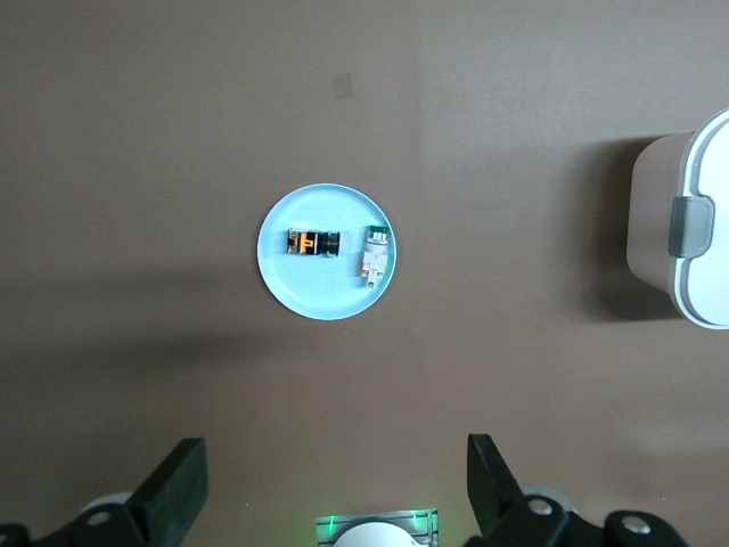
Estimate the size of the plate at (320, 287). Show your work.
Actual span ≈ 18.6 cm
Edge pixels: (257, 251), (395, 251)
Span in the image = 395 − 257 = 138 px
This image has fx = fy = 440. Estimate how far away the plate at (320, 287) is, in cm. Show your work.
Distance = focal length × actual span / span in the image = 440 × 18.6 / 138 = 59.3 cm
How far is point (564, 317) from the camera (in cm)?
63.6
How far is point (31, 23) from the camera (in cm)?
53.3
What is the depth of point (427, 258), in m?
0.612
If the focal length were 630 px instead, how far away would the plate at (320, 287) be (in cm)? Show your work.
Distance = focal length × actual span / span in the image = 630 × 18.6 / 138 = 84.9 cm
